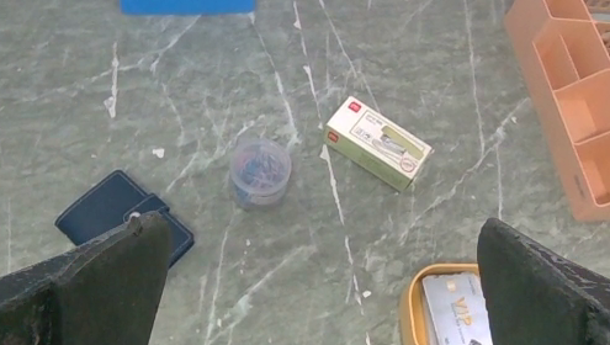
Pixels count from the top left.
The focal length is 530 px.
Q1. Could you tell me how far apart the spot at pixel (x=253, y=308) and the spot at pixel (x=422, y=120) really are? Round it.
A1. roughly 31 centimeters

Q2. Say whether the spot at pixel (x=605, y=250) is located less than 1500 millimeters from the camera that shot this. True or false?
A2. true

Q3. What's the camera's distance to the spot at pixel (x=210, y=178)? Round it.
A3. Maybe 57 centimeters.

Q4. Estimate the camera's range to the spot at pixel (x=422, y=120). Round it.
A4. The spot at pixel (x=422, y=120) sits about 65 centimeters away.

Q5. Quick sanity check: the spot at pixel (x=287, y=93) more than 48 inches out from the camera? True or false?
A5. false

